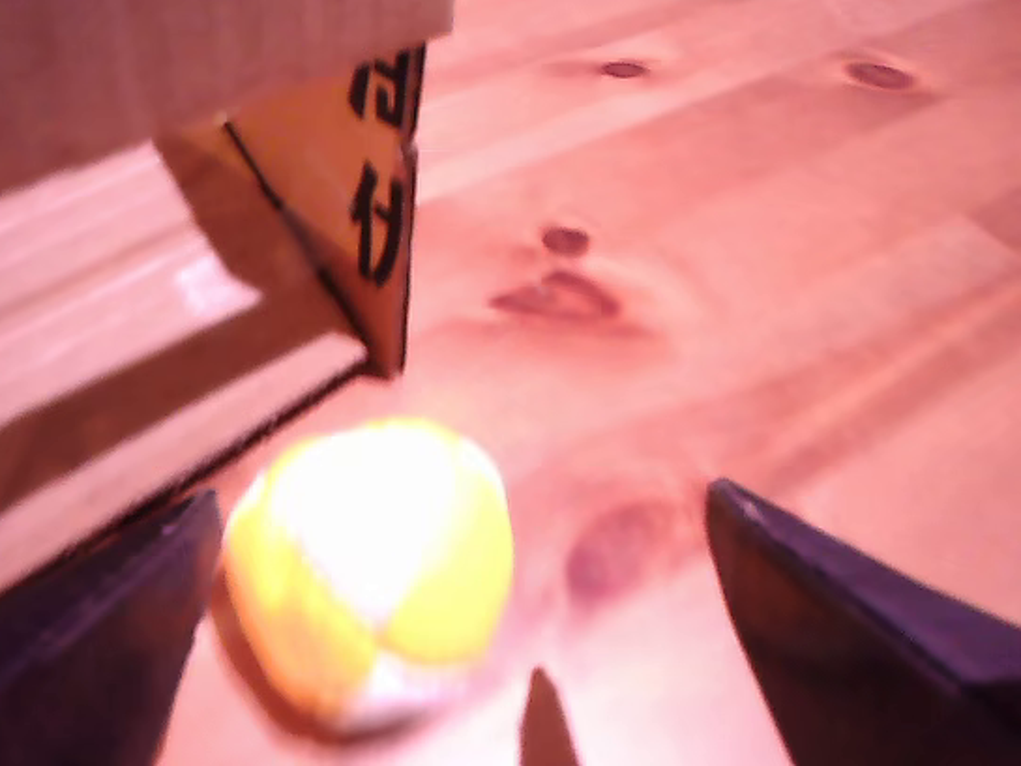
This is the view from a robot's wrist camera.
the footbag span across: 54mm
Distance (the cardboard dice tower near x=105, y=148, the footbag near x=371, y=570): 81mm
